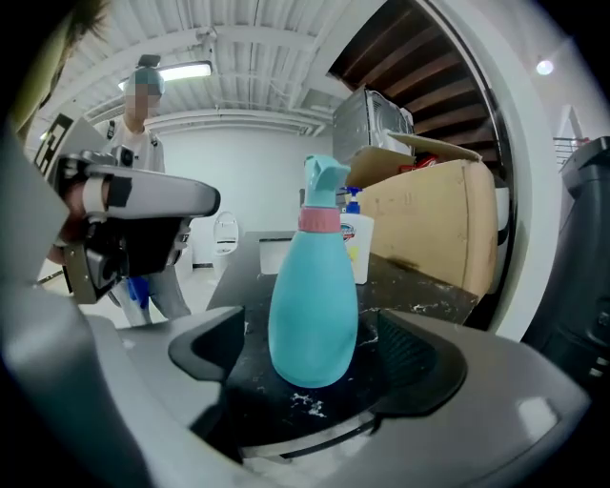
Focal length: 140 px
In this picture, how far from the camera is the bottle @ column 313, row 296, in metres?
Looks like 0.091 m.
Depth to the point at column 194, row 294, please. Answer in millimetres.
Roughly 1481 mm from the viewpoint.
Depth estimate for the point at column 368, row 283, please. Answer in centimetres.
29.4 cm from the camera.
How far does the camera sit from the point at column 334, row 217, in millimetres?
About 96 mm from the camera.
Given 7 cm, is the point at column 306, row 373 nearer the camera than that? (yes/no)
no
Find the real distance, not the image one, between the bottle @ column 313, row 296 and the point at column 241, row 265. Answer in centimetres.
Just about 32.7 cm.
